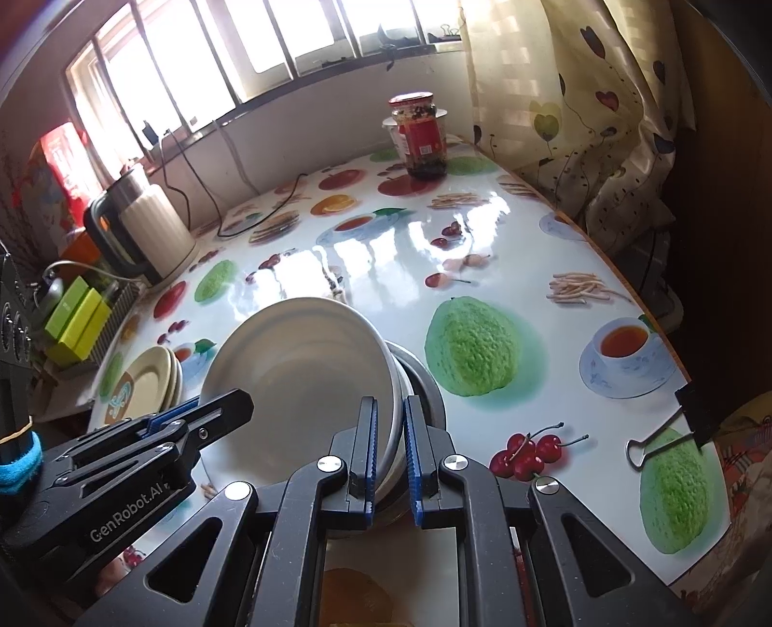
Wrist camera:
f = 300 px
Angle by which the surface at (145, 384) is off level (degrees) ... 2°
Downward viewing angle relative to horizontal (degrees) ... 46°
